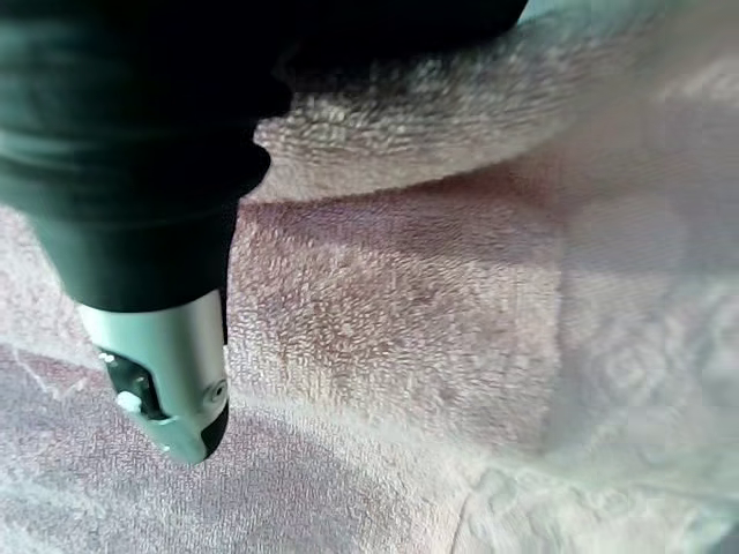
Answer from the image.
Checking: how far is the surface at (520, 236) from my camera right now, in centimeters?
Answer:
11 cm.
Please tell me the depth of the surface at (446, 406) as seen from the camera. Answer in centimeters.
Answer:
Approximately 12 cm.
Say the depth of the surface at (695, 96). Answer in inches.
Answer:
About 4 in.
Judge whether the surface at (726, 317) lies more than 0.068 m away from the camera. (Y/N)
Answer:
Y
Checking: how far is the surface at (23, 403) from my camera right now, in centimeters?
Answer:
It's roughly 15 cm from the lens.
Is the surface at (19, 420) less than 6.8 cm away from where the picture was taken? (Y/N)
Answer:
N
